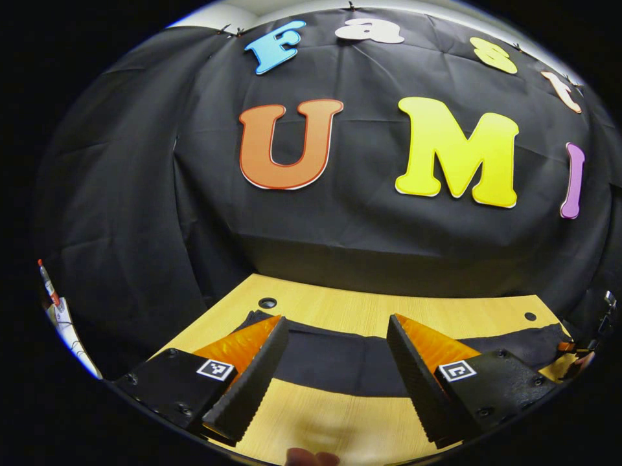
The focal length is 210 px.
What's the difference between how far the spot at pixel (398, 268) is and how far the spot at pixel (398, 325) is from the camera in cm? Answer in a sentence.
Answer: From the viewpoint, the spot at pixel (398, 268) is farther than the spot at pixel (398, 325) by approximately 39.7 centimetres.
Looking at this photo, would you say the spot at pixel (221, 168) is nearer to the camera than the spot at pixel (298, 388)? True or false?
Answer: false
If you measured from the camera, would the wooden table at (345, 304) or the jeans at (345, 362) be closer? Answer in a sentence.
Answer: Looking at the wooden table at (345, 304) and the jeans at (345, 362), the camera sits closer to the jeans.
